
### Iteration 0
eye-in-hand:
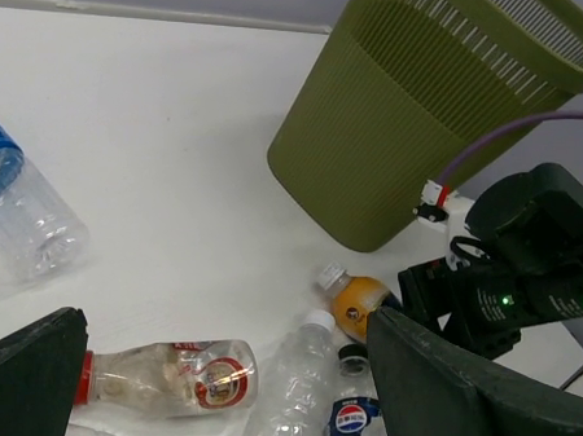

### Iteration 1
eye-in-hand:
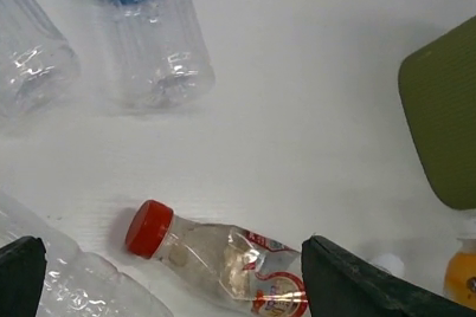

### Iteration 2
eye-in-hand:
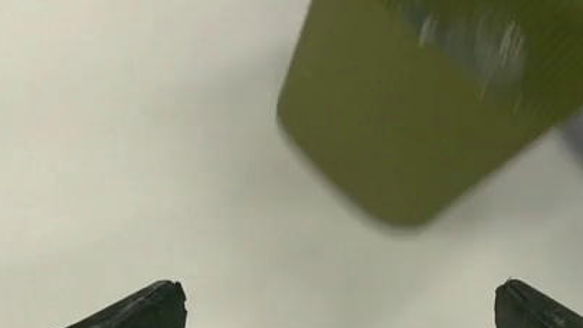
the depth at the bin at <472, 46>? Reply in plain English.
In camera coordinates, the bin at <472, 46> has a depth of 34.7 cm.

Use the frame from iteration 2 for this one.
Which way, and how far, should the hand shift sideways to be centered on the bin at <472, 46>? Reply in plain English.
Taken left-right from the claw, the bin at <472, 46> is located 7.5 cm to the right.

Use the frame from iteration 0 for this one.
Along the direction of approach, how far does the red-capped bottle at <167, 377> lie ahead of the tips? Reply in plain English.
The forward offset of the red-capped bottle at <167, 377> from the gripper's fingertips along the tool axis is 9.3 cm.

